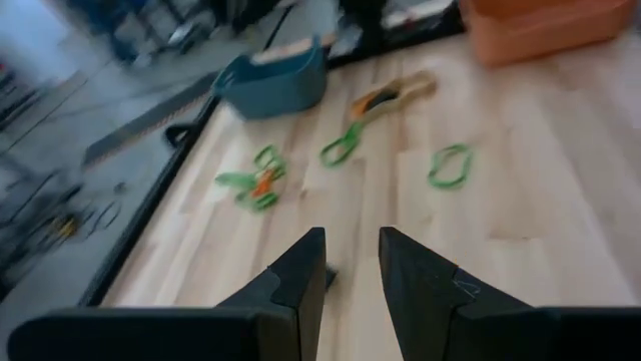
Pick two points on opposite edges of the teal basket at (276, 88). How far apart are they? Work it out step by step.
Real size ~ 19.3 cm
Opposite edges: (221, 96), (324, 69)
Size in pixels = sqrt((324 - 221)**2 + (96 - 69)**2) = 106 px
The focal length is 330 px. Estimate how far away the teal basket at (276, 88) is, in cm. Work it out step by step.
Distance from the camera = focal length * real size / size in pixels = 330 * 19.3 / 106 = 60.1 cm
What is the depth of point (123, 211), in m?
2.204
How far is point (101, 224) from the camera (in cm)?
219.0
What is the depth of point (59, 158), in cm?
321.5
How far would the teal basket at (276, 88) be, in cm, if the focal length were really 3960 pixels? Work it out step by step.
Distance from the camera = focal length * real size / size in pixels = 3960 * 19.3 / 106 = 721.0 cm
